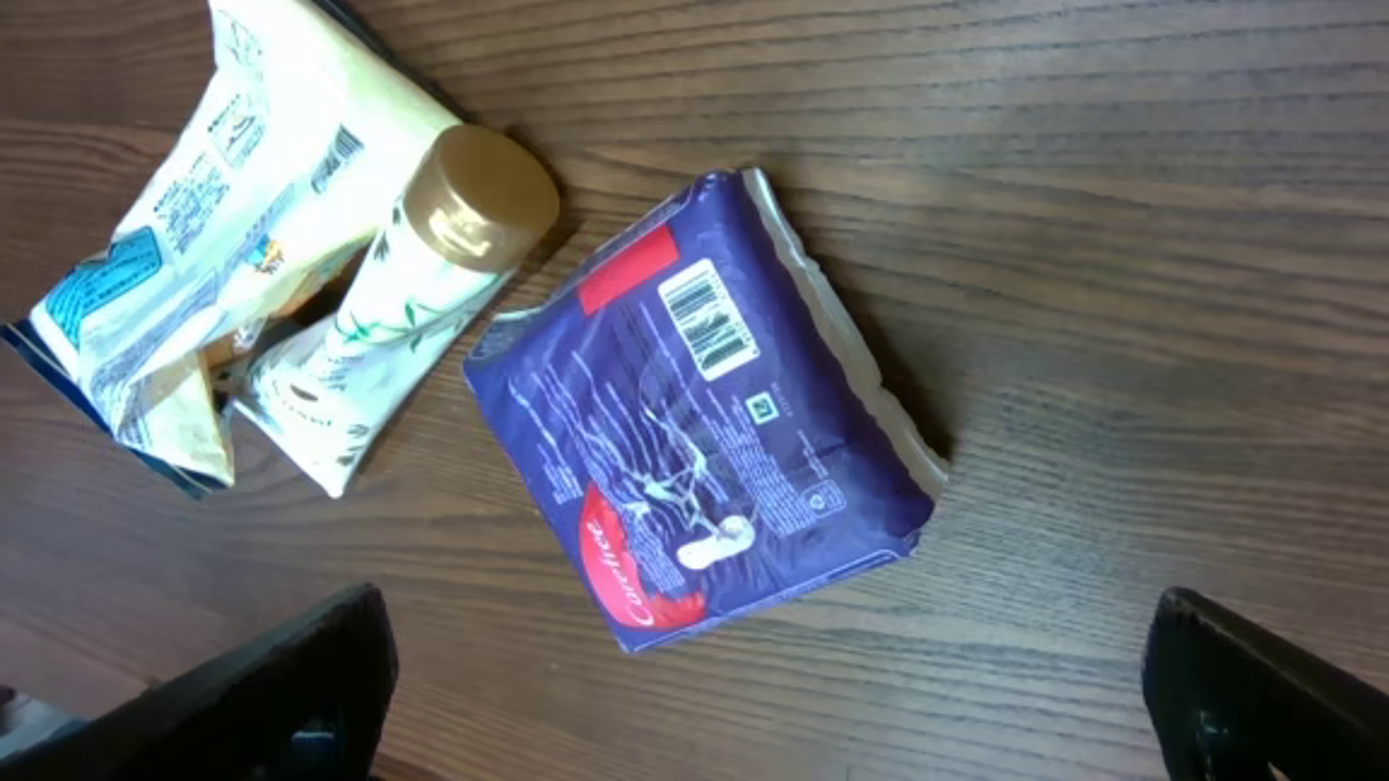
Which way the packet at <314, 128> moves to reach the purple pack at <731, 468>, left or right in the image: right.
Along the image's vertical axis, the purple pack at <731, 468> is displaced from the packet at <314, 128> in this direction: down.
